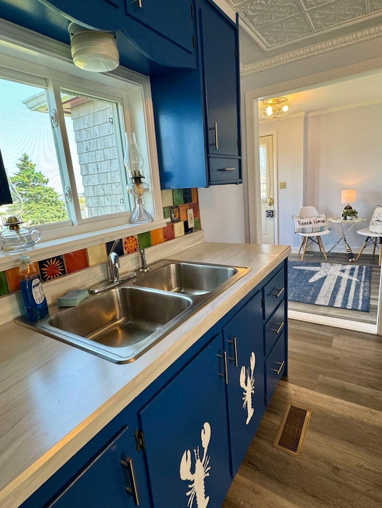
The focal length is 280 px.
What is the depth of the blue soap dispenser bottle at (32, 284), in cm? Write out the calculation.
Opposite edges: (24, 255), (39, 320)
True size ≈ 23.1 cm
Size in the image = sqrt((39 - 24)^2 + (320 - 255)^2) = 67 px
Distance = focal length * true size / size in the image = 280 * 23.1 / 67 = 96.5 cm
